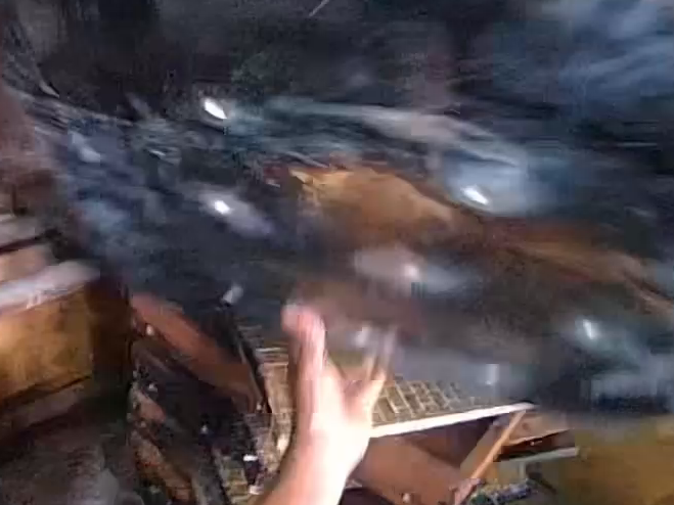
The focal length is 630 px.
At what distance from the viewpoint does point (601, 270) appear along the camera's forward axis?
300 millimetres

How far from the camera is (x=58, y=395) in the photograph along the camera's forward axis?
6.004 ft

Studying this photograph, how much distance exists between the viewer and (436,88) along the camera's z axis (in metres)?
0.21

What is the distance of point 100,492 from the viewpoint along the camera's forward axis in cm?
170.6

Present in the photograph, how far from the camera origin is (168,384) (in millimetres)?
971

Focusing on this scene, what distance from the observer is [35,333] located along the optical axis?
167.2 centimetres
